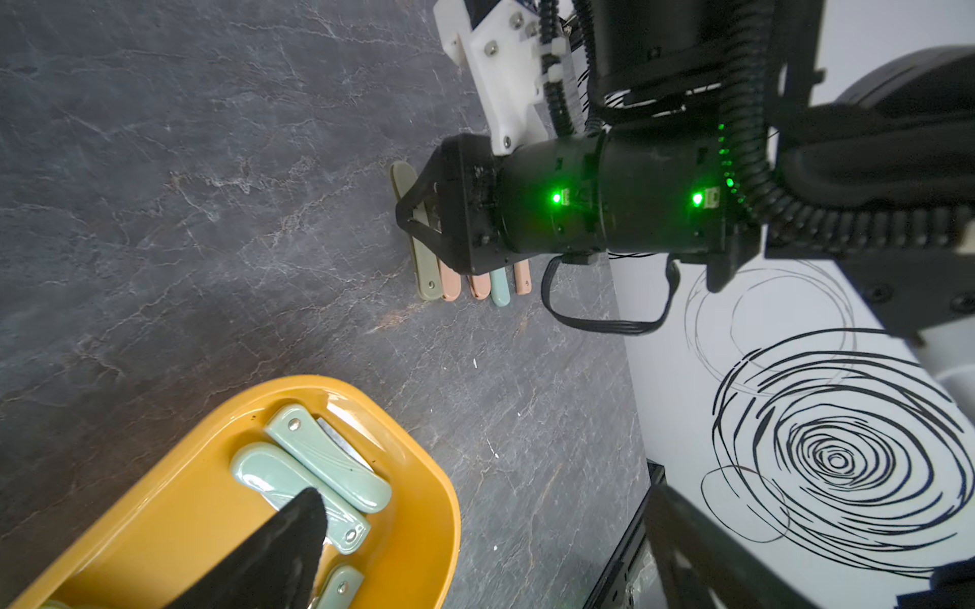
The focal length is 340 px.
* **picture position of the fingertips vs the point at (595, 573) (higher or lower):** higher
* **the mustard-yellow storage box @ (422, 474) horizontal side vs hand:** left
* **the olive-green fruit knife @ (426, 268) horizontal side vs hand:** left
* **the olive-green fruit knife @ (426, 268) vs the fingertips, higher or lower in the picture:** higher
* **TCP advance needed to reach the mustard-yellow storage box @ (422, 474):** 81 mm
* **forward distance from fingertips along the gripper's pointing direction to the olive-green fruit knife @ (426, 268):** 209 mm
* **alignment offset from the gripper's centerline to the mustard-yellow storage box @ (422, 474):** left by 37 mm; down by 91 mm
